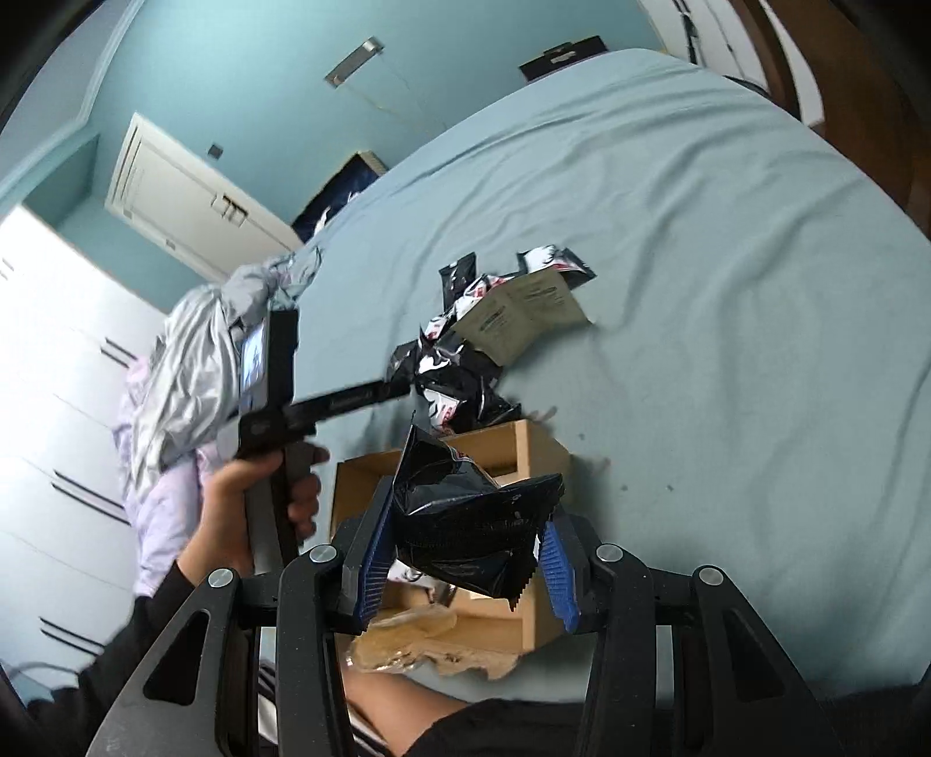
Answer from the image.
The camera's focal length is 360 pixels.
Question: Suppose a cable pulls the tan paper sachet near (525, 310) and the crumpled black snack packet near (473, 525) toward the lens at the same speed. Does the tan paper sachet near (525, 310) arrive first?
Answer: no

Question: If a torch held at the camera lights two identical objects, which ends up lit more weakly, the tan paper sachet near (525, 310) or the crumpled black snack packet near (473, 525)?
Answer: the tan paper sachet

